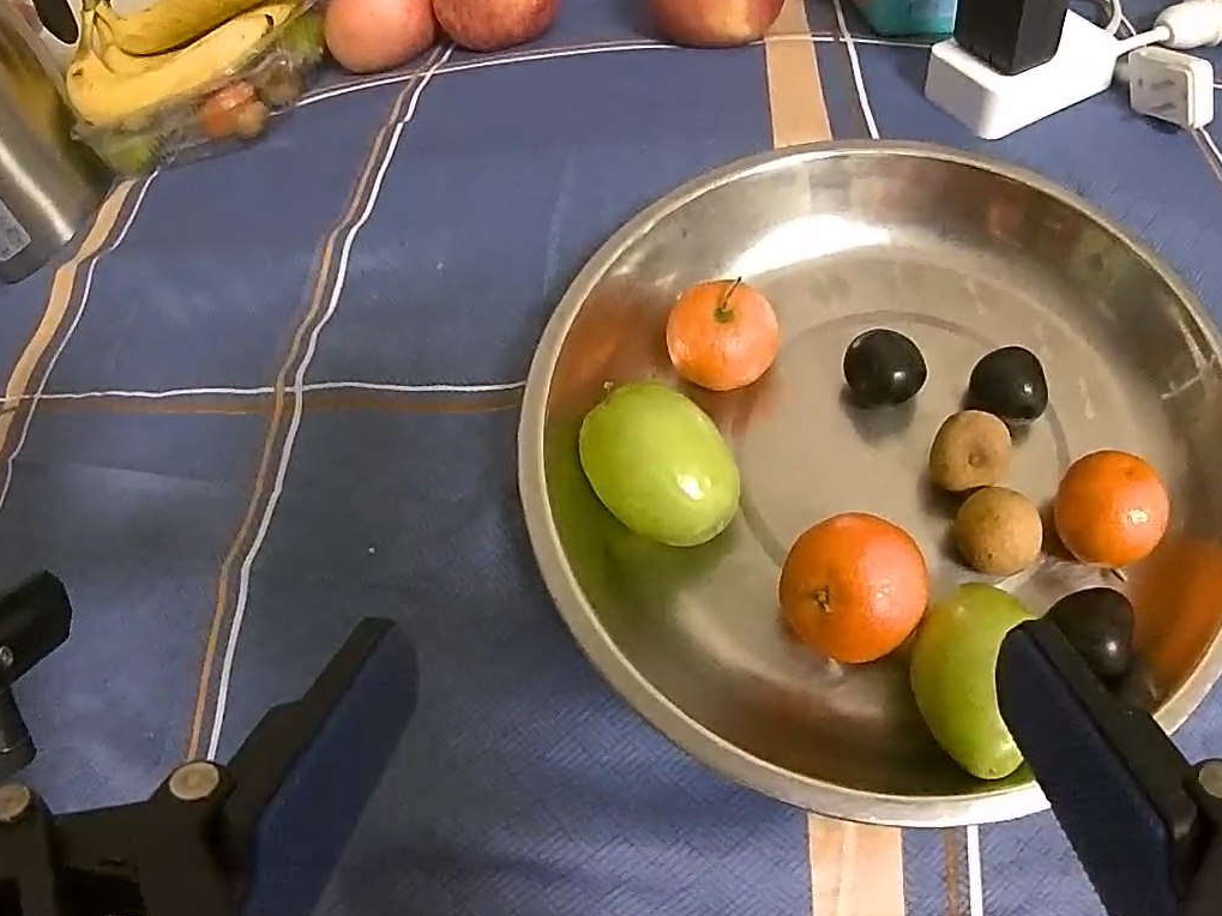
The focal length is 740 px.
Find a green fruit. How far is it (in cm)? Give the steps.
Position in the image: (655, 455)
Edges: (599, 404), (723, 528)
Apparent size = √((723 − 599)² + (528 − 404)²) = 175 px
Real size ≈ 5.0 cm
Distance = focal length × real size ÷ apparent size = 740 × 5.0 ÷ 175 = 21.1 cm
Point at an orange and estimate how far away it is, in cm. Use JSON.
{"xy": [855, 584], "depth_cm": 17.6}
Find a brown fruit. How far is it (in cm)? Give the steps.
Position in the image: (975, 444)
Edges: (969, 410), (969, 489)
Apparent size = 489 − 410 = 79 px
Real size ≈ 2.4 cm
Distance = focal length × real size ÷ apparent size = 740 × 2.4 ÷ 79 = 22.5 cm
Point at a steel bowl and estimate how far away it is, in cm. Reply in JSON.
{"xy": [947, 248], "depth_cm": 27.0}
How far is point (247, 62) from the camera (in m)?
0.32
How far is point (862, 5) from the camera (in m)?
0.37
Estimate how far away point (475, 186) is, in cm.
31.4
